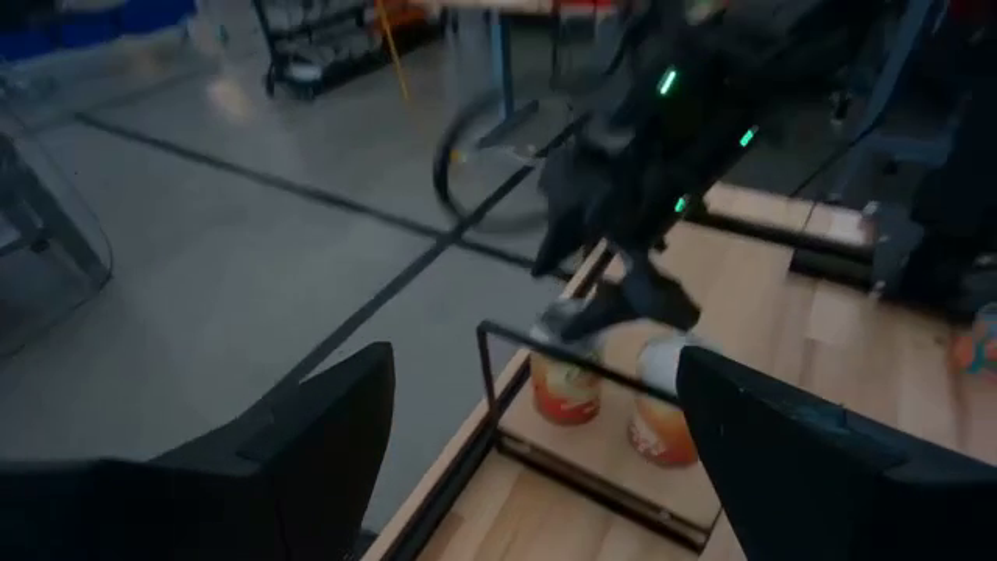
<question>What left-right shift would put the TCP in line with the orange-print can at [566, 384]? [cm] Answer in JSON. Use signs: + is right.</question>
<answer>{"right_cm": 4.3}</answer>
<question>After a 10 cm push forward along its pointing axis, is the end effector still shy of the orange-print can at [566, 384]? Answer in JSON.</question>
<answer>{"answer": true}</answer>
